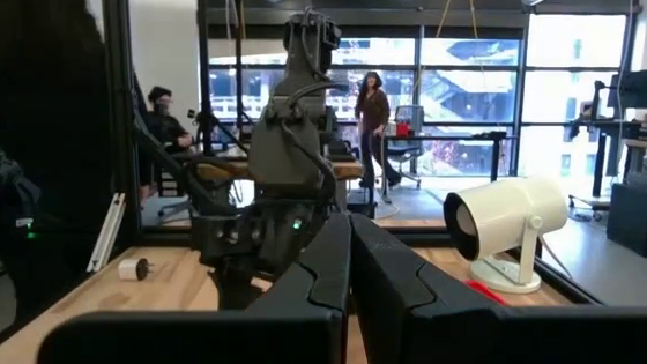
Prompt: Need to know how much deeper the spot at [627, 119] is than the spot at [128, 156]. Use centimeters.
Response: 263 cm

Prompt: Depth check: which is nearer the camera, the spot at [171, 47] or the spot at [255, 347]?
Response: the spot at [255, 347]

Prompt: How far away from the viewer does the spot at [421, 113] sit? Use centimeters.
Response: 397 cm

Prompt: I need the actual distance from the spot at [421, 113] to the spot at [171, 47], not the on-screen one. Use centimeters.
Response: 254 cm

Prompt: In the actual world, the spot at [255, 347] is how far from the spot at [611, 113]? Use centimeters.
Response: 432 cm

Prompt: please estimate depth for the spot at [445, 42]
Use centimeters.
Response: 404 cm

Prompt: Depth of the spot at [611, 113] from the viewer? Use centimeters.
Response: 341 cm

